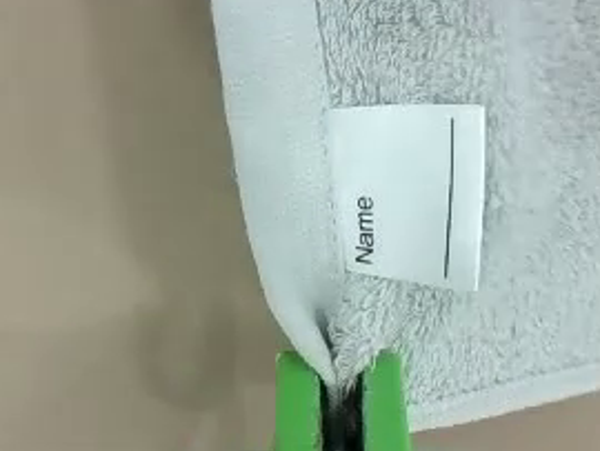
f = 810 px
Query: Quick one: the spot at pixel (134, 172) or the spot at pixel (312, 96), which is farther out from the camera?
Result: The spot at pixel (134, 172), it's more distant.
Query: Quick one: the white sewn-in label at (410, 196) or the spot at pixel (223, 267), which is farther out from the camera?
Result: The spot at pixel (223, 267), it's more distant.
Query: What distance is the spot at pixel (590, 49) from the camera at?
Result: Around 14.7cm.
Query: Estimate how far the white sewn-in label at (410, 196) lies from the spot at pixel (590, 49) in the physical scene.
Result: Estimated: 4.6cm.
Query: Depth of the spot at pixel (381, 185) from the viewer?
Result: About 15.3cm.
